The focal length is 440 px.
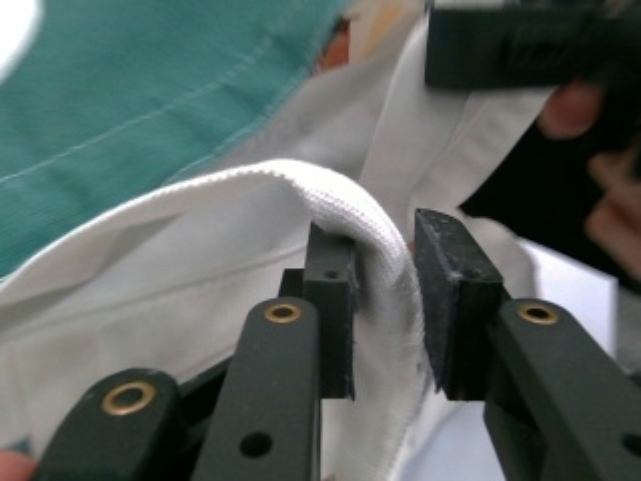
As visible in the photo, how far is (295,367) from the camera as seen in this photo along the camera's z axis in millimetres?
58

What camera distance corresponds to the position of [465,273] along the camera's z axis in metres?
0.075

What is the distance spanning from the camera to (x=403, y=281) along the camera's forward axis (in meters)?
0.090

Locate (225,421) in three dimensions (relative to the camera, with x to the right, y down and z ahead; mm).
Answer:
(-11, 21, 51)

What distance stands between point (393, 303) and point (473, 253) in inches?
0.78

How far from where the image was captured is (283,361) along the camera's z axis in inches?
2.34

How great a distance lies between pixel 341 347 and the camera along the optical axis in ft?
0.250

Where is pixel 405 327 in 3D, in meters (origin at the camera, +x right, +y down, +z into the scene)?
(0.018, 0.019, 0.092)

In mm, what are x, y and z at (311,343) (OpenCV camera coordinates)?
(-1, 15, 63)

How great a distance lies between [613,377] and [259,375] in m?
0.045

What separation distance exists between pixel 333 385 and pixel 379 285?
0.024 meters

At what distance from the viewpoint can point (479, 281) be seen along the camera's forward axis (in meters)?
0.073

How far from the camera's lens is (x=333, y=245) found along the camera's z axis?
0.089 m

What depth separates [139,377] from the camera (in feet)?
0.193

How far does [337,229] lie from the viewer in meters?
0.093
